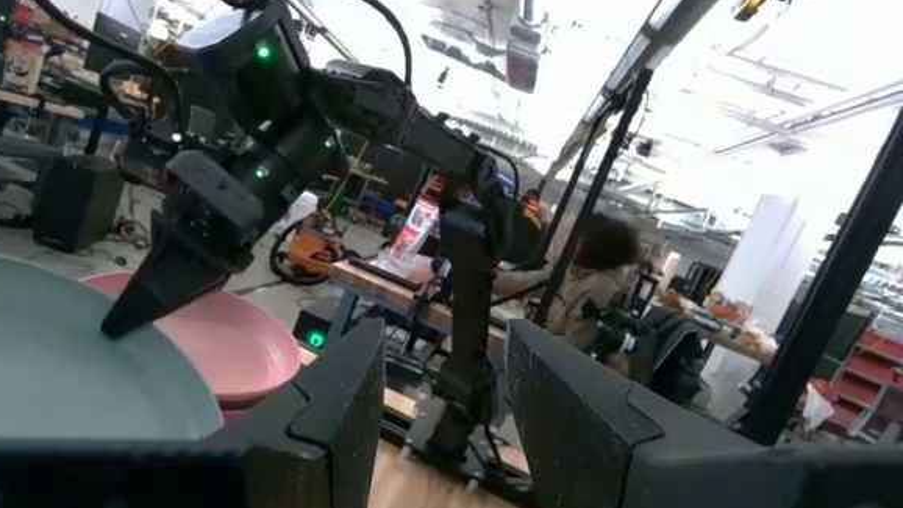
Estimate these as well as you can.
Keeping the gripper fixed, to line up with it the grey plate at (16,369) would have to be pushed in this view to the right.
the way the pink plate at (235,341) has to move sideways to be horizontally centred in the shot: right.
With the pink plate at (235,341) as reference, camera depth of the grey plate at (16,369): closer.
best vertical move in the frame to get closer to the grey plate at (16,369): down
